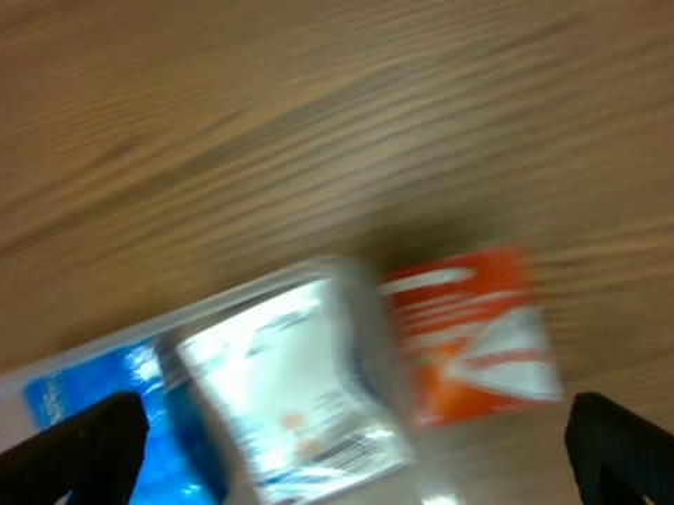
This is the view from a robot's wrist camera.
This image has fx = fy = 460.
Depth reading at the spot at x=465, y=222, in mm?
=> 253 mm.
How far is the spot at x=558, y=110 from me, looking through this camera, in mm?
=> 239 mm.
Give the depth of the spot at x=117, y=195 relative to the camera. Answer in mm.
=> 277 mm.
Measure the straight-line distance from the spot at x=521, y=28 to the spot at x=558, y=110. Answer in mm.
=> 47 mm.
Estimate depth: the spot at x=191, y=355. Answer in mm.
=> 248 mm.
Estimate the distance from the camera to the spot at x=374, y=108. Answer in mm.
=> 252 mm.
